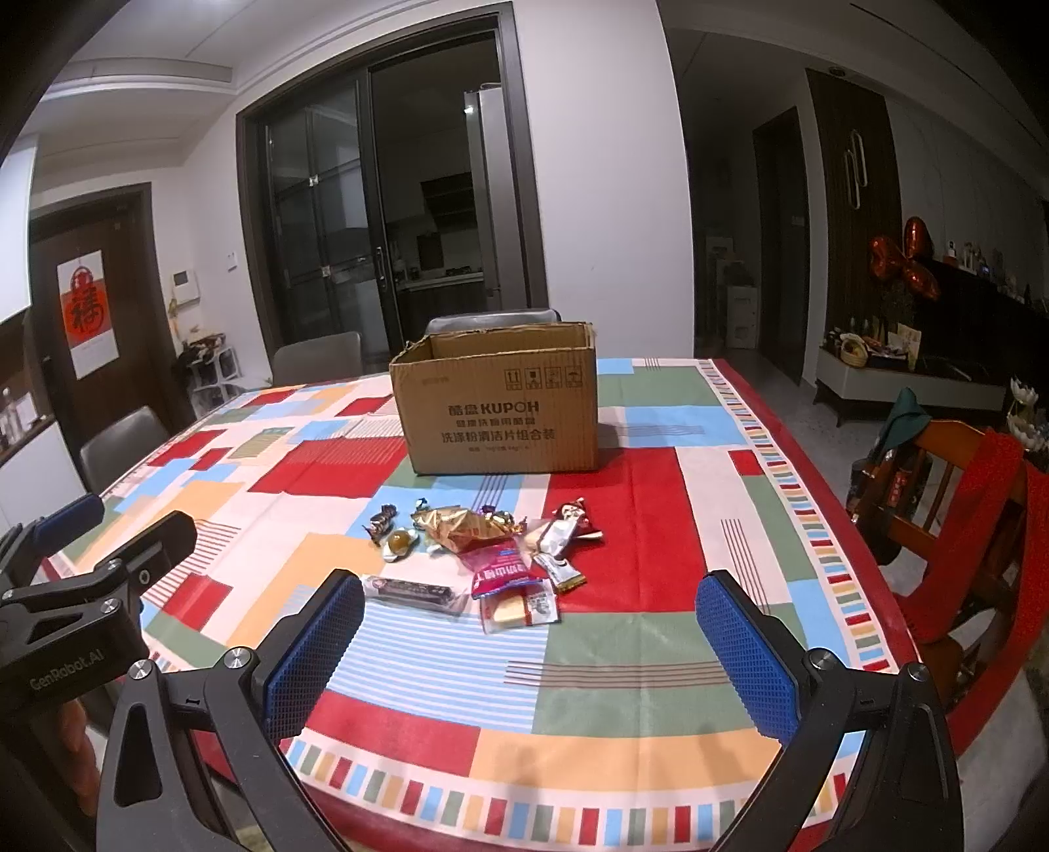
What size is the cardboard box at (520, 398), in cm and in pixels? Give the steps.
Actual size ≈ 22.8 cm
Edges: (397, 403), (596, 395)
Apparent size = √((596 - 397)² + (403 - 395)²) = 199 px
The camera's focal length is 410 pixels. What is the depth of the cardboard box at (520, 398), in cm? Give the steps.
Depth = focal length · actual size / apparent size = 410 · 22.8 / 199 = 47.0 cm
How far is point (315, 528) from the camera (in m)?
0.430
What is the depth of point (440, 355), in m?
0.572
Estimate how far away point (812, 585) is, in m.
0.278
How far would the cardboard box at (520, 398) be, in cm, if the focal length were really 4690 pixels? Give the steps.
Depth = focal length · actual size / apparent size = 4690 · 22.8 / 199 = 537.3 cm
